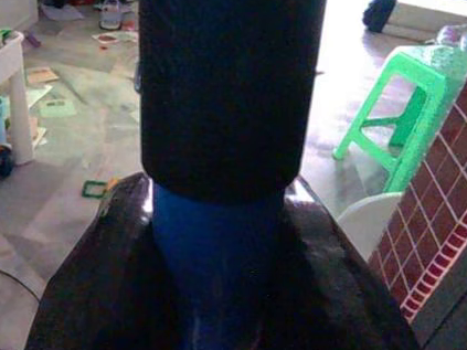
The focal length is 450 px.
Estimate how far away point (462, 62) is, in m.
1.224
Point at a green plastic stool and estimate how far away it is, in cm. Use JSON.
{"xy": [436, 69], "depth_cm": 118.8}
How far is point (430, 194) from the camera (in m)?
0.650
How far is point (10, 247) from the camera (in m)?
1.064
